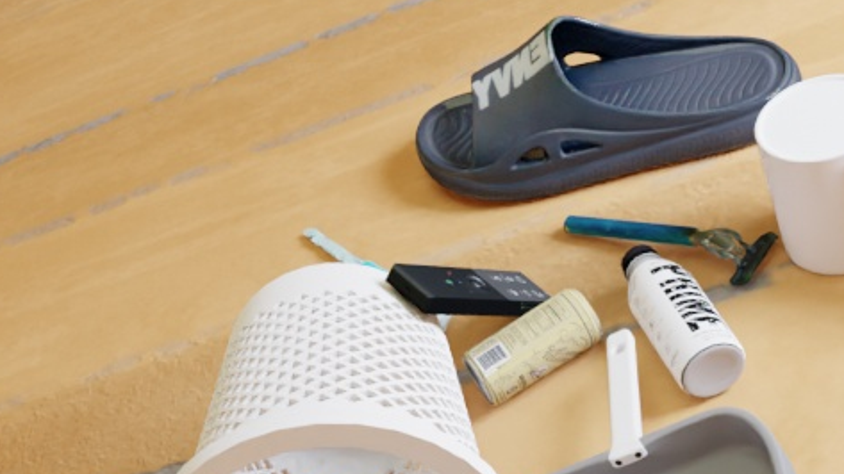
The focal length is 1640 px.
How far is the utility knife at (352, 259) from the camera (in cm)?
112.1
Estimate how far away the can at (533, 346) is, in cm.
99.8
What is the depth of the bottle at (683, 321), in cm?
96.8
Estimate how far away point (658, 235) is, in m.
1.018
